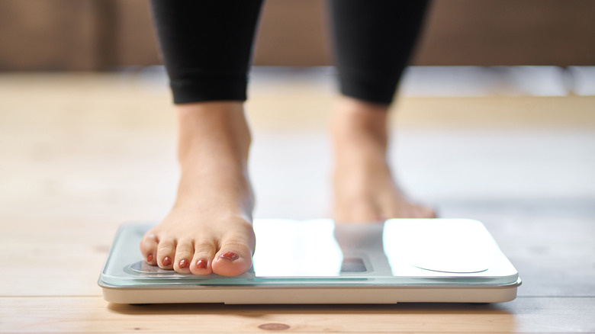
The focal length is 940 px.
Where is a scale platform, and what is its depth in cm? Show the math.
Pixel: (330, 264)
Edges: (101, 274), (507, 258)
Size in the image = √((507 - 101)² + (274 - 258)²) = 406 px
Physical size ≈ 29.5 cm
Distance from the camera = focal length × physical size / size in the image = 940 × 29.5 / 406 = 68.3 cm
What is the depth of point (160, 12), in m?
0.758
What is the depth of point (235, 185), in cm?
75.7
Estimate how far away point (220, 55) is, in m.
0.768
